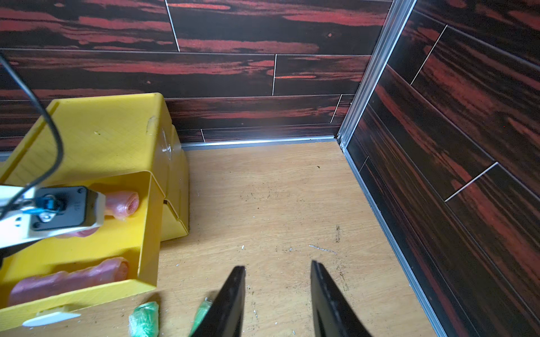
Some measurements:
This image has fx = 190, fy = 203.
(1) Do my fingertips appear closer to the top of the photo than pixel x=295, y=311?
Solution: yes
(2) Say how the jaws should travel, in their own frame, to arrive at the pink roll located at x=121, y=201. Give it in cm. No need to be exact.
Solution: 23 cm to the left, 8 cm down and 16 cm forward
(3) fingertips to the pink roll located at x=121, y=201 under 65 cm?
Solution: yes
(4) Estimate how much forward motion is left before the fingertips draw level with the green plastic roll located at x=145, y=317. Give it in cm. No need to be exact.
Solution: ~11 cm
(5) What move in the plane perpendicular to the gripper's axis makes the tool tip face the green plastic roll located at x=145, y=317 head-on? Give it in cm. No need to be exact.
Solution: 22 cm to the left and 27 cm down
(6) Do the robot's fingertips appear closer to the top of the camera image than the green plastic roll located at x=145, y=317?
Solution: yes
